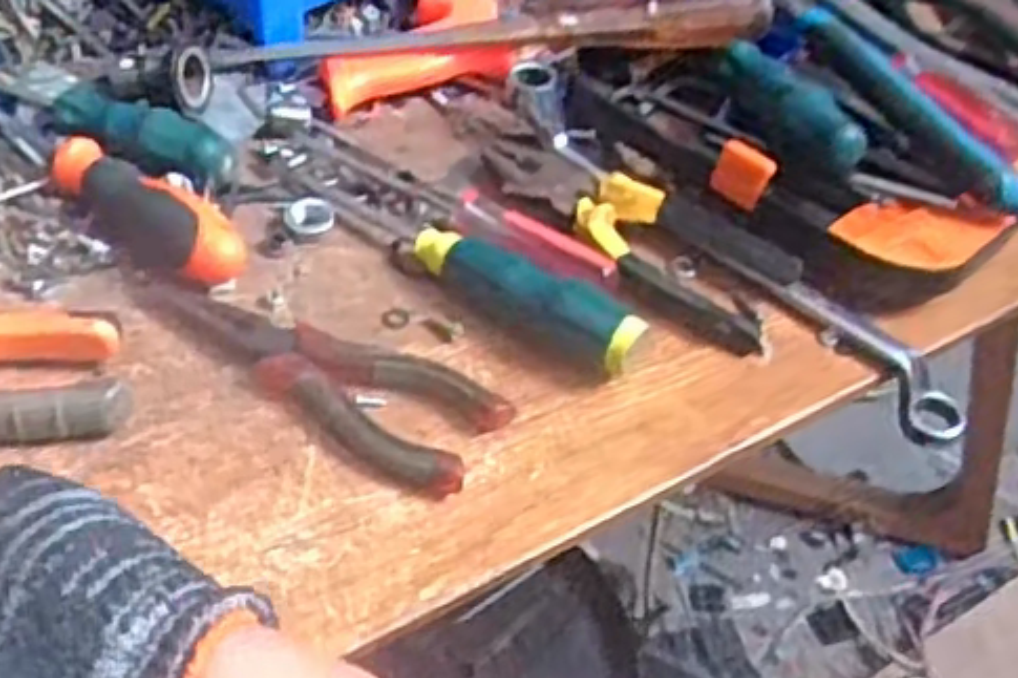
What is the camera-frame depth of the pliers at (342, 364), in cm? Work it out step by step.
Opposite edges: (141, 288), (465, 473)
Real size across the view ≈ 14.9 cm
Size in the image = √((465 - 141)² + (473 - 288)²) = 373 px
Focal length ≈ 1200 px
Distance = focal length · real size / size in the image = 1200 · 14.9 / 373 = 47.9 cm
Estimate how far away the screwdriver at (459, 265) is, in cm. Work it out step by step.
Opposite edges: (282, 168), (631, 362)
Real size across the view ≈ 17.4 cm
Size in the image = √((631 - 282)² + (362 - 168)²) = 399 px
Distance = focal length · real size / size in the image = 1200 · 17.4 / 399 = 52.3 cm
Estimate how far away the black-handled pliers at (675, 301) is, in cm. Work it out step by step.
Opposite edges: (478, 150), (765, 341)
Real size across the view ≈ 15.7 cm
Size in the image = √((765 - 478)² + (341 - 150)²) = 345 px
Distance = focal length · real size / size in the image = 1200 · 15.7 / 345 = 54.6 cm
